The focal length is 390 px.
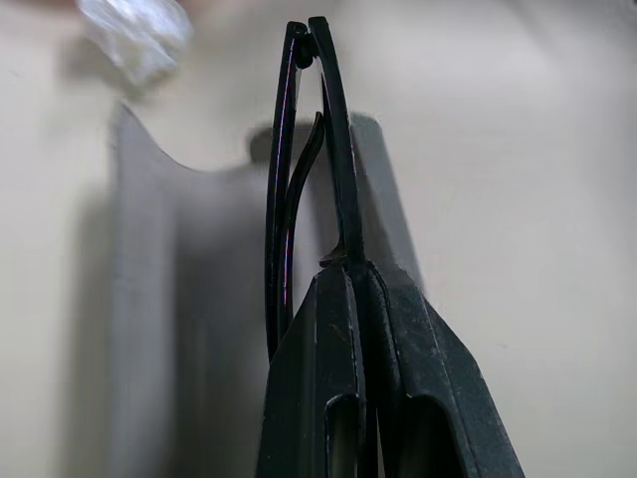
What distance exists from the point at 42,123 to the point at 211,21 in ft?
0.342

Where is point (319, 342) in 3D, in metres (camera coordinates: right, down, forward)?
(0.001, 0.017, 0.064)

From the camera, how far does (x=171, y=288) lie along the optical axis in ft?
0.494

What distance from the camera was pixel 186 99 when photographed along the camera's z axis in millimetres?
193

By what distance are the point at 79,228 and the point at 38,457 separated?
0.272 feet

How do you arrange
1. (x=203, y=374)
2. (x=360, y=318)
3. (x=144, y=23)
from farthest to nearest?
(x=144, y=23)
(x=203, y=374)
(x=360, y=318)

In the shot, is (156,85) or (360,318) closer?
(360,318)

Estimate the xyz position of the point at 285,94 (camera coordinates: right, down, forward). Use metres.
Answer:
(-0.009, -0.041, 0.110)

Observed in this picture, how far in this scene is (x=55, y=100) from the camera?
0.617 ft

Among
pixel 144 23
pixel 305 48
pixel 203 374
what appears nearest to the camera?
pixel 305 48

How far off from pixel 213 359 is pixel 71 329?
0.054 meters

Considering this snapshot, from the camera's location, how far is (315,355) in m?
0.062

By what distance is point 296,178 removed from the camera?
11.6 centimetres

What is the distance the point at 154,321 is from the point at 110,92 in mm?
121

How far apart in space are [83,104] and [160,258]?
95 mm

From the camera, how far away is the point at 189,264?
155mm

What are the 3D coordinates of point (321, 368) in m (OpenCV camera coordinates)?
(0.001, 0.020, 0.060)

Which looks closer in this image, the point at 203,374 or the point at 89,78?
the point at 203,374

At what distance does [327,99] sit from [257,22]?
0.510 ft

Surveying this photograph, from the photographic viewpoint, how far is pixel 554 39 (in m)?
0.229

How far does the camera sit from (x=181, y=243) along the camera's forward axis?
159 millimetres

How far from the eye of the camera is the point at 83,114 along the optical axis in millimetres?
185

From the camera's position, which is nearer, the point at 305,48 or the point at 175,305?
the point at 305,48
